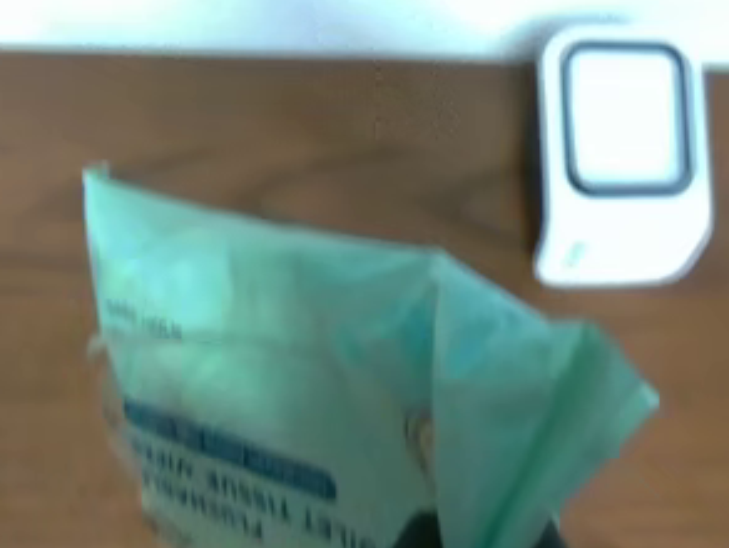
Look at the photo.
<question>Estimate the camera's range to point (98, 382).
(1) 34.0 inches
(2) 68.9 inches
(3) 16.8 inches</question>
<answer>3</answer>
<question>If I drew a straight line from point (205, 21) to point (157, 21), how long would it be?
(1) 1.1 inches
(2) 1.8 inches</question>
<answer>1</answer>
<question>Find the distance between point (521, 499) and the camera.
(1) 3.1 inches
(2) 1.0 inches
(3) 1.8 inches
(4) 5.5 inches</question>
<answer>1</answer>
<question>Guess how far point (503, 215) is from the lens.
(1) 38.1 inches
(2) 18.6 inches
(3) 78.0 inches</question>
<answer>2</answer>
